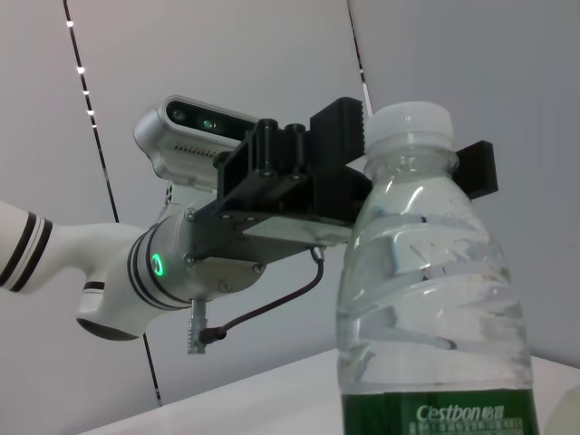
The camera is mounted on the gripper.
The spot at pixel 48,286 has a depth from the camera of 73.6 centimetres.
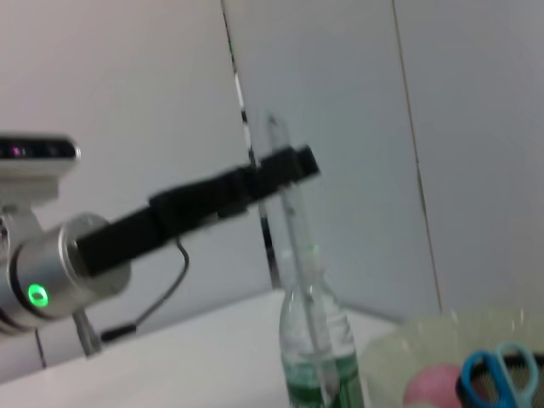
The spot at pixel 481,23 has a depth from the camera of 50.2 centimetres.
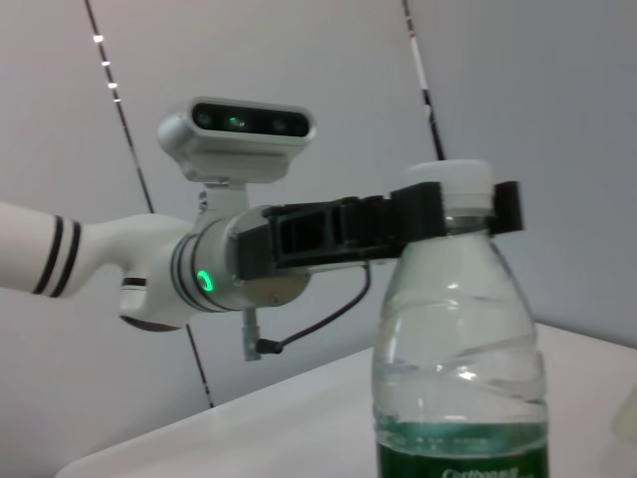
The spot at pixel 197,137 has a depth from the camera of 32.8 centimetres.
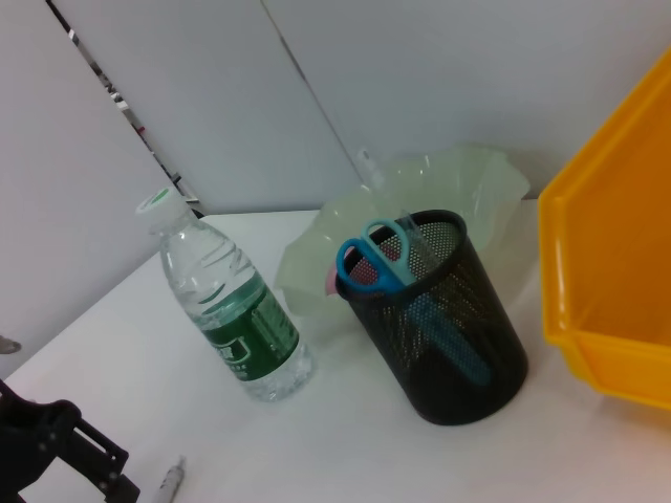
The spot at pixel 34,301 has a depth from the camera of 89.6 centimetres.
